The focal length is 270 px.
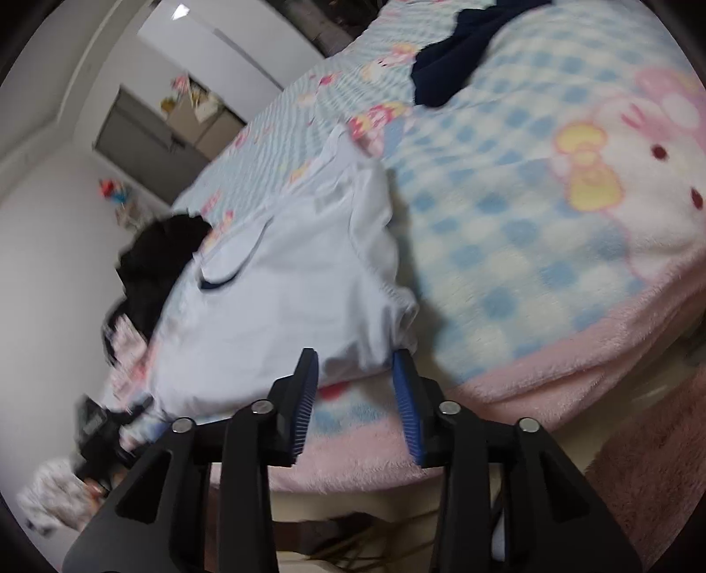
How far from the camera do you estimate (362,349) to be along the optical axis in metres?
0.129

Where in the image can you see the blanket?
(507, 243)

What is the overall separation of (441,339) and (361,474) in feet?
0.305

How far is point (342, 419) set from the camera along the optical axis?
0.476 ft

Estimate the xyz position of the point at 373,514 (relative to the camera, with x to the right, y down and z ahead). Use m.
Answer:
(0.053, 0.529, 0.466)

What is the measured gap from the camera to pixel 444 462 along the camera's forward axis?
6.5 centimetres

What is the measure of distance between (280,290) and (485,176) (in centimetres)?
15.6

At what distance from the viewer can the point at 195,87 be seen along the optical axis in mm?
1477

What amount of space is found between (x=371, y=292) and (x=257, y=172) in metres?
0.575

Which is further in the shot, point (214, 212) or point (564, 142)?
point (214, 212)

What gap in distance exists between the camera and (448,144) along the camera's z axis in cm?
17.6

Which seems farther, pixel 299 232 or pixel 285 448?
pixel 299 232

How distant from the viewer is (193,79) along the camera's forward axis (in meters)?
1.415

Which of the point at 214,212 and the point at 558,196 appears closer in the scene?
the point at 558,196

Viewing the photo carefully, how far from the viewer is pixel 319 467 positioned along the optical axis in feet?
0.488

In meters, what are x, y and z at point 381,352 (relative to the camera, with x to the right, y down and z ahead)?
(0.014, 0.031, 0.124)

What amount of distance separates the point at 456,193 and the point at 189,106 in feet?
8.178

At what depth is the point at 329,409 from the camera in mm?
152
